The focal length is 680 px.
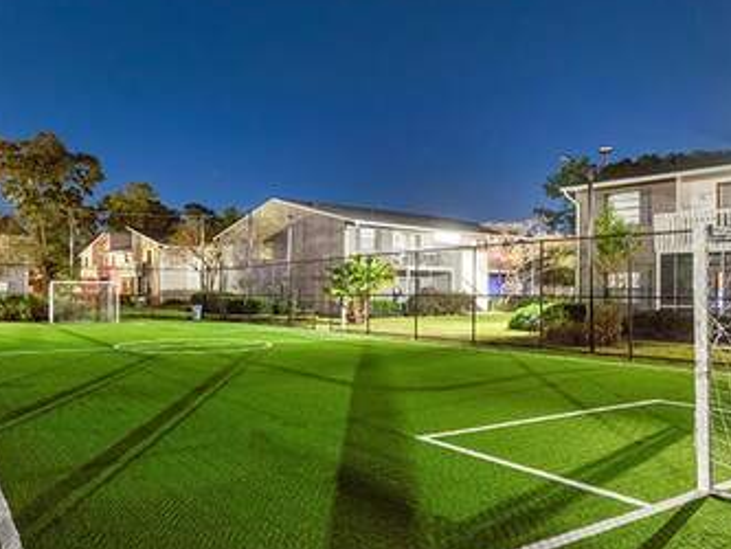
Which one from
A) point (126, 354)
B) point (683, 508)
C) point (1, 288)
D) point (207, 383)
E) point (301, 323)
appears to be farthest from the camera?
point (1, 288)

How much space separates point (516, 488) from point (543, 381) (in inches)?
225

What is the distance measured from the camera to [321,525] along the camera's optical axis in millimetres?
3736

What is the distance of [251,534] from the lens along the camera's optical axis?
3.60 meters

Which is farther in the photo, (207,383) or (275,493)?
(207,383)

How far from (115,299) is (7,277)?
66.2ft

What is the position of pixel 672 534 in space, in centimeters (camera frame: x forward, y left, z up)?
(367, -165, -141)

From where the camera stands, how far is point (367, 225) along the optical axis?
1309 inches

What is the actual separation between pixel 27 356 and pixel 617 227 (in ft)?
57.0

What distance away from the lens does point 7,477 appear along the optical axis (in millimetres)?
4639

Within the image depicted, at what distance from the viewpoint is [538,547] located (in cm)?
345

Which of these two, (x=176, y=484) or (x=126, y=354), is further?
(x=126, y=354)

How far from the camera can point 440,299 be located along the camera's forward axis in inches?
1275

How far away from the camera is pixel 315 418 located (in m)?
6.87

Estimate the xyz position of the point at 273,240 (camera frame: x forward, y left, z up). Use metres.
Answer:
(37.36, 5.14, 1.84)

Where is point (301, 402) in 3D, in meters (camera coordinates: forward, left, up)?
(7.76, 0.74, -1.49)

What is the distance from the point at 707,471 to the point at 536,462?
1207mm

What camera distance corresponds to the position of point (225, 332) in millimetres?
19868

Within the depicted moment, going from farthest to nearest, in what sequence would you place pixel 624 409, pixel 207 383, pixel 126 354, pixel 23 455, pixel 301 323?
pixel 301 323, pixel 126 354, pixel 207 383, pixel 624 409, pixel 23 455

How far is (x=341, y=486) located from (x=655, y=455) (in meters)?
2.66

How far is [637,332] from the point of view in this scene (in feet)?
58.6

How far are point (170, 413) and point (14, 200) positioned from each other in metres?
38.3

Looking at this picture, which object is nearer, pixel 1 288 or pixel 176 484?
pixel 176 484
